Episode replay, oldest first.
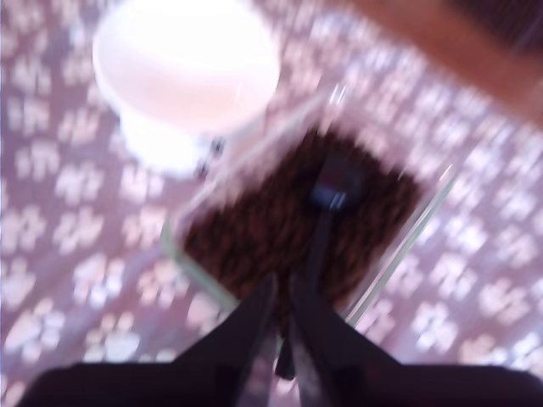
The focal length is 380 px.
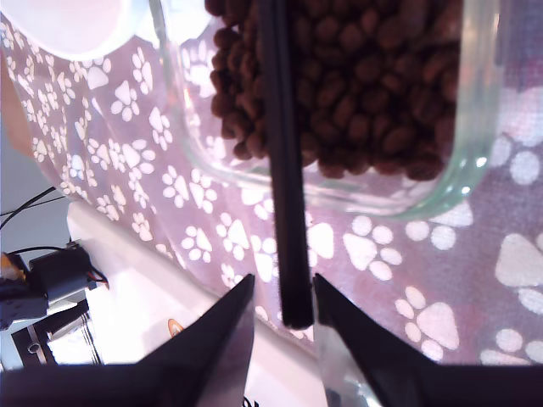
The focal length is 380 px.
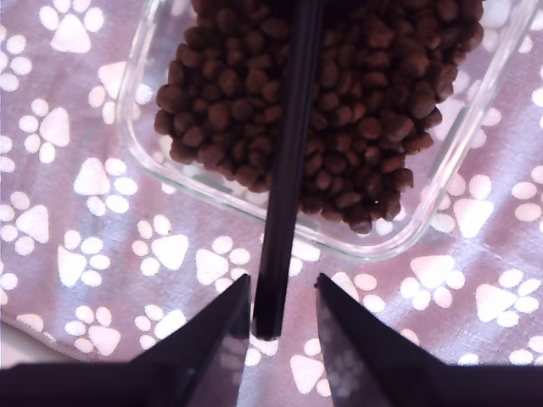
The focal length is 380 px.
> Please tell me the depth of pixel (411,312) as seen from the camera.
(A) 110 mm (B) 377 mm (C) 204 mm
C
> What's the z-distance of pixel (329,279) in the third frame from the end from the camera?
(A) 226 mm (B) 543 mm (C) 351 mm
A
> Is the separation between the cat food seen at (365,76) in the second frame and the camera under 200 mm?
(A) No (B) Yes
B
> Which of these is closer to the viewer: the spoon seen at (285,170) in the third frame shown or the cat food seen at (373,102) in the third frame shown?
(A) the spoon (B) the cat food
A
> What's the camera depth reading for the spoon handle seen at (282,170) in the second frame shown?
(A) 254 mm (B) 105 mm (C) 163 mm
B
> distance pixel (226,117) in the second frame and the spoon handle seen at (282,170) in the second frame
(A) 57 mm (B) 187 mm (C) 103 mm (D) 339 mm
A
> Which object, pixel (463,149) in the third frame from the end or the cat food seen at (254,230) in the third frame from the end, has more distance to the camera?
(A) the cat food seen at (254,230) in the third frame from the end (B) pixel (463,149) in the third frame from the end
B
